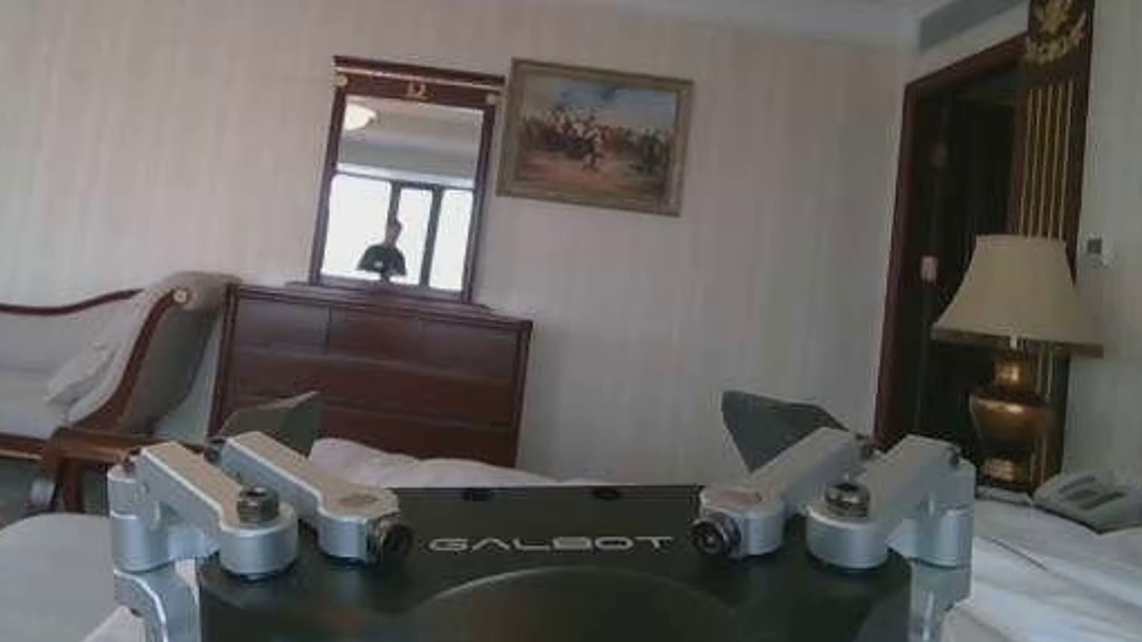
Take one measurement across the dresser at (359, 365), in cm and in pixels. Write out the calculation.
Real size ≈ 110.9 cm
Endpoints: (224, 342), (522, 393)
Apparent size = sqrt((522 - 224)^2 + (393 - 342)^2) = 302 px
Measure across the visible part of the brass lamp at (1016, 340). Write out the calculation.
Real size ≈ 55.0 cm
Endpoints: (979, 237), (1048, 426)
Apparent size = sqrt((1048 - 979)^2 + (426 - 237)^2) = 201 px
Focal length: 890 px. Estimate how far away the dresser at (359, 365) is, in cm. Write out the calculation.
Distance = focal length * real size / apparent size = 890 * 110.9 / 302 = 326.8 cm
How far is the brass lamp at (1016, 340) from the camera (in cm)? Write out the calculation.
Distance = focal length * real size / apparent size = 890 * 55.0 / 201 = 243.5 cm
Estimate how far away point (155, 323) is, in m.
2.990
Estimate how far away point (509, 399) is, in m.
3.250
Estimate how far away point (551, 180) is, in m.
3.786
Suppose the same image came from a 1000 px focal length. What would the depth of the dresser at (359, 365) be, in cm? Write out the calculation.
Distance = focal length * real size / apparent size = 1000 * 110.9 / 302 = 367.2 cm
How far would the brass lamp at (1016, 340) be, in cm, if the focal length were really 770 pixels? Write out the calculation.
Distance = focal length * real size / apparent size = 770 * 55.0 / 201 = 210.7 cm
